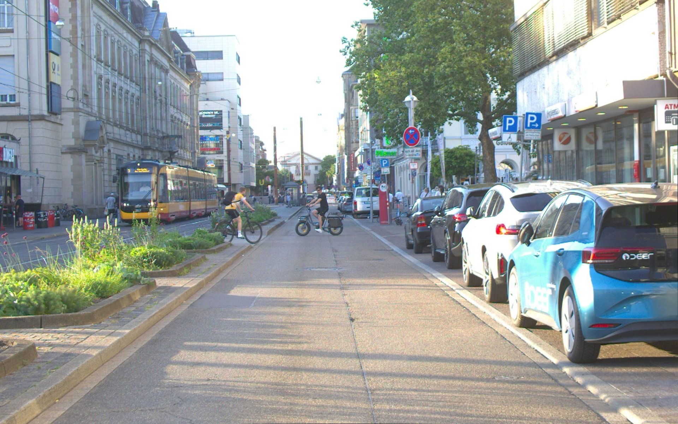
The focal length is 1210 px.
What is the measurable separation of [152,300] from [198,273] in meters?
5.76

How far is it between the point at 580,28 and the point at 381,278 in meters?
12.4

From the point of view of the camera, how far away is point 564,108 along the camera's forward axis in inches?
1344

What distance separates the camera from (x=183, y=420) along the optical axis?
8243 millimetres

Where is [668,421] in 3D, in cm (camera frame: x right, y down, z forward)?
(224, 144, 819)

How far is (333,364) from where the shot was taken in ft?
35.8

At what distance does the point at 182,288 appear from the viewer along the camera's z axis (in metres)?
18.3

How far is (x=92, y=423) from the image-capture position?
8060 mm

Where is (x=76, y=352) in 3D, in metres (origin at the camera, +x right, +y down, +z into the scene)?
(-2.35, 1.30, 10.94)

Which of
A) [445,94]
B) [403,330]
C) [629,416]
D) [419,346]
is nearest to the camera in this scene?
[629,416]

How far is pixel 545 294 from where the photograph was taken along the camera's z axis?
12.0 metres

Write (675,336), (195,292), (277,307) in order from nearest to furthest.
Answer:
(675,336) → (277,307) → (195,292)

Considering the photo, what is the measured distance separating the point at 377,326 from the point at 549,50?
2342 centimetres

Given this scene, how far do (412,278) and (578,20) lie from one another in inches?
490

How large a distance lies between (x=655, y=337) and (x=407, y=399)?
2.24 meters

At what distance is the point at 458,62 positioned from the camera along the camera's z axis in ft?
171

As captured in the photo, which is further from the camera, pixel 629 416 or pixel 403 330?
pixel 403 330

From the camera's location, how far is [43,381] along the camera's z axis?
30.6ft

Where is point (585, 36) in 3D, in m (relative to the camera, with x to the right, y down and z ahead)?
(6.32, -4.32, 30.71)

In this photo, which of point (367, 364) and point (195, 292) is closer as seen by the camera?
point (367, 364)

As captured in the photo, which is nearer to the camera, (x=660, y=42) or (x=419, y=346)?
(x=419, y=346)

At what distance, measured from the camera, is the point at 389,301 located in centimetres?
1713

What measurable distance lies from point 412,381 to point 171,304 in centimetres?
638
